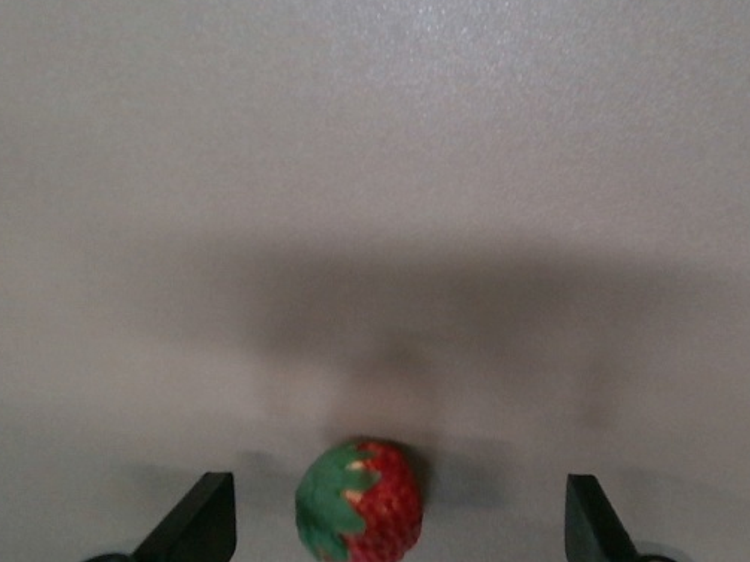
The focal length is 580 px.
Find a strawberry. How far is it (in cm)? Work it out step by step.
Location: (358, 495)
Opposite edges: (295, 504), (421, 504)
Apparent span = 421 - 295 = 126 px
Physical span ≈ 3.2 cm
Depth = focal length × physical span / apparent span = 580 × 3.2 / 126 = 14.7 cm
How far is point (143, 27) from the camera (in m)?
0.138
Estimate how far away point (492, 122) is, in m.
0.140
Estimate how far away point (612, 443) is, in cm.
15.5
